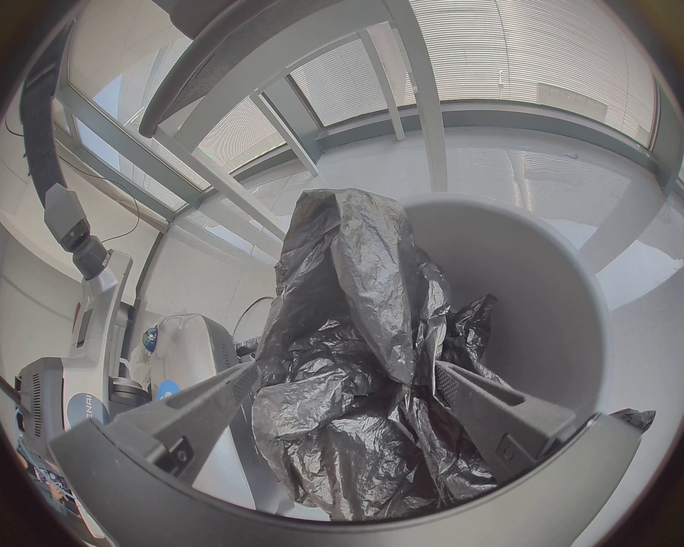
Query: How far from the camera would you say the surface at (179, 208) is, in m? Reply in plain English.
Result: Looks like 1.614 meters.
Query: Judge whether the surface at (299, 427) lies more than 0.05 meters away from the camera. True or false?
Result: true
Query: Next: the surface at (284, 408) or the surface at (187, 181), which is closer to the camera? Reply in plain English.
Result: That's the surface at (284, 408).
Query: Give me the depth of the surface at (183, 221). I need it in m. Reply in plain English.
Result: Estimated at 1.498 meters.
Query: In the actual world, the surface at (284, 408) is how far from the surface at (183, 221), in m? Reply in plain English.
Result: My estimate is 2.213 meters.
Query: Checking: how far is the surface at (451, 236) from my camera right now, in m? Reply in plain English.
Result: I'd estimate 0.128 meters.
